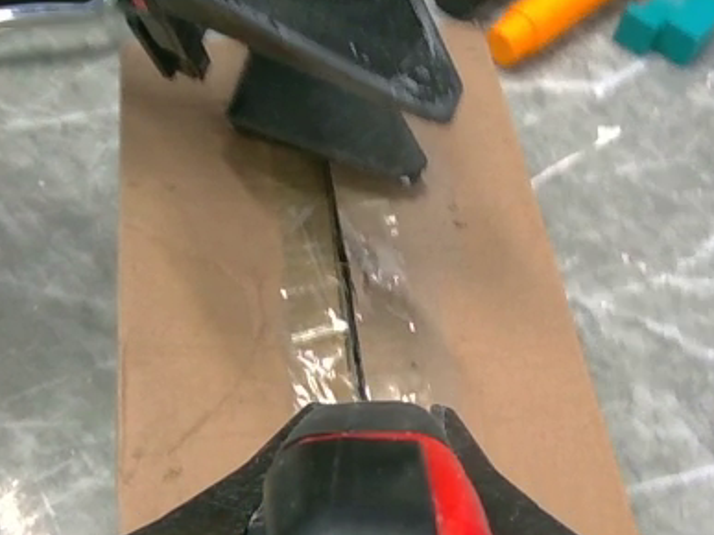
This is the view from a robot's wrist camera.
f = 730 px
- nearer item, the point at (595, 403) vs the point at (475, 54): the point at (595, 403)
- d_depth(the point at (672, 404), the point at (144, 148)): 6.2 centimetres
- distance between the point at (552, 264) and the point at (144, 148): 16.5 centimetres
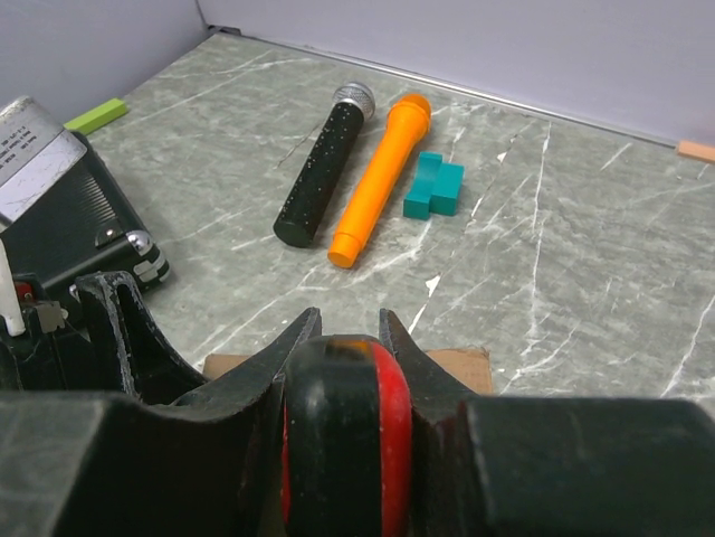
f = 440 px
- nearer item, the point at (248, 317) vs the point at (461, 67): the point at (248, 317)
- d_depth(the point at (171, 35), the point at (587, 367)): 33.7 centimetres
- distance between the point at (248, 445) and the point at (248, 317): 33.4 centimetres
